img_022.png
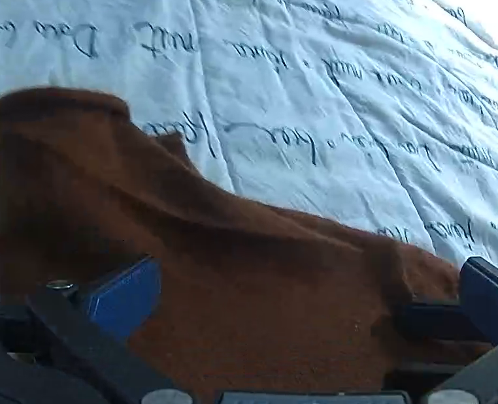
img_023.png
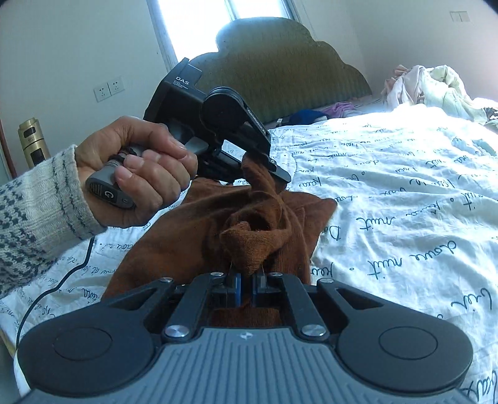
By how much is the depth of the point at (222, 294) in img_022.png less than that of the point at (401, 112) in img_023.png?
372 mm
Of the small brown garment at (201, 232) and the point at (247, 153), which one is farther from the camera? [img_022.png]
The point at (247, 153)
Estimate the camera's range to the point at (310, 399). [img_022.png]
Roughly 65 mm
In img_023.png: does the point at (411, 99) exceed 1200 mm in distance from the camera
Nope
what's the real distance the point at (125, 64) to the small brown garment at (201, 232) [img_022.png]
Roughly 106 mm
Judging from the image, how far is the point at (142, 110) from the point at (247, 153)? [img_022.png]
Roughly 56 mm
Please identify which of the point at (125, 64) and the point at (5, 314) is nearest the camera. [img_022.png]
The point at (5, 314)
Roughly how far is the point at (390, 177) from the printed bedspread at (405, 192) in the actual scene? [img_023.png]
Roughly 45 mm
